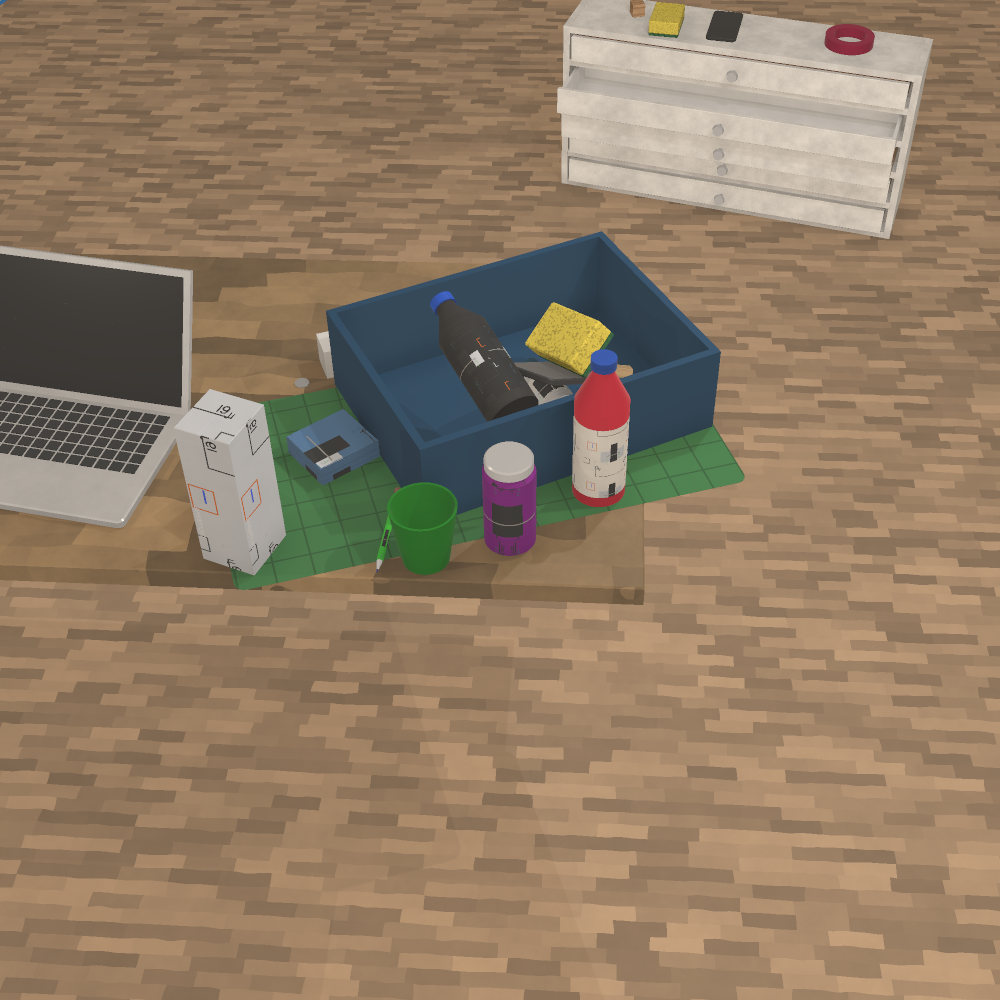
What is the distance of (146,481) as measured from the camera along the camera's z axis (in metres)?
1.723

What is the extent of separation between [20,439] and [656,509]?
1385 mm

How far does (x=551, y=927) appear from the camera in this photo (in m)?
2.152

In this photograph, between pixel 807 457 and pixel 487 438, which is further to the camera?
pixel 807 457

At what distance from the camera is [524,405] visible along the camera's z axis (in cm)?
166.1

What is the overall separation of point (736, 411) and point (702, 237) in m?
0.677

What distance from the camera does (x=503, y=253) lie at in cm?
348.4

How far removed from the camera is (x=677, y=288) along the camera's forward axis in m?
3.364

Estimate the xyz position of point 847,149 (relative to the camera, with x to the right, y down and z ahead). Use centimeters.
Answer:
(80.3, -81.0, 325.2)

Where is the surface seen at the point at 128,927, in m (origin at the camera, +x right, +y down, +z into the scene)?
(-0.571, 0.657, 2.163)

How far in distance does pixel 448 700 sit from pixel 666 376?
0.967 metres

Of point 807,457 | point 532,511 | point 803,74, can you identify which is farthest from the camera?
point 803,74

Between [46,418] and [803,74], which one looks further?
[803,74]

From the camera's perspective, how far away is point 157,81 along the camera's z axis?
4.172 m

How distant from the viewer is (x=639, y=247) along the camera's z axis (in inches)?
137.53

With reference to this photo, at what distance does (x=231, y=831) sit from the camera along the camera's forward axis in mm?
2285

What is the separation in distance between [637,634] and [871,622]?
17.01 inches
